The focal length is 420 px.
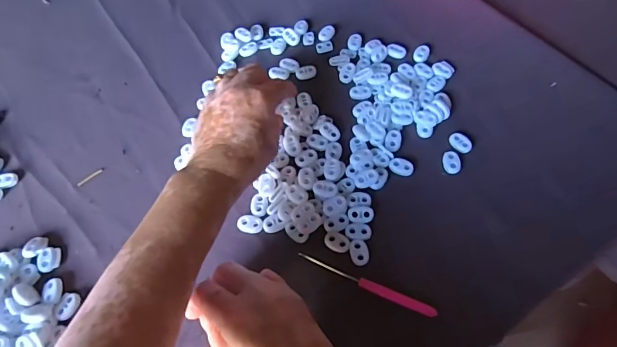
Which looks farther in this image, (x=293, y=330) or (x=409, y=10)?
(x=409, y=10)

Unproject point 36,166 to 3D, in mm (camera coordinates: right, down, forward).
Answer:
(-275, -7, 422)

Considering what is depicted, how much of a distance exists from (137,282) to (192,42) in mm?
344

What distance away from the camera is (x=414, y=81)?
437 millimetres

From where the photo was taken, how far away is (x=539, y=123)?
0.41m

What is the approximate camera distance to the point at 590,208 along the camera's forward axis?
367mm

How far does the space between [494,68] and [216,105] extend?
0.29m

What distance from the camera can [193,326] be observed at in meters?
0.33

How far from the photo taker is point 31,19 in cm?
53.4

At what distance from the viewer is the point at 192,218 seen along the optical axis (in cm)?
26.6

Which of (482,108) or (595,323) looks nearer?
(482,108)

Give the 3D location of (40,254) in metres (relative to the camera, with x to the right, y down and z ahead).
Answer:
(-0.234, 0.070, 0.365)

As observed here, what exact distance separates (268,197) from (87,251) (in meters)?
0.17

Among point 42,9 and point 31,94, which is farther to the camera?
point 42,9

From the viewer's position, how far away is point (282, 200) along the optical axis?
375 millimetres

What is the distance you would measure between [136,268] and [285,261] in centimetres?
14.1

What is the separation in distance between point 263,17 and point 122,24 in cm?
17.7

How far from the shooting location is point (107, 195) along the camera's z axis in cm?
40.2

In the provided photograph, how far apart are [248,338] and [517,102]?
339 mm

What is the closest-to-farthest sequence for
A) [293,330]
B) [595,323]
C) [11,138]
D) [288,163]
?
[293,330] < [288,163] < [11,138] < [595,323]

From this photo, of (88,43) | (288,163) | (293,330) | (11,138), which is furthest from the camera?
(88,43)

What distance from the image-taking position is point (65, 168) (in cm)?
41.8

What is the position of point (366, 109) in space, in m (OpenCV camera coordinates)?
(0.059, -0.065, 0.421)
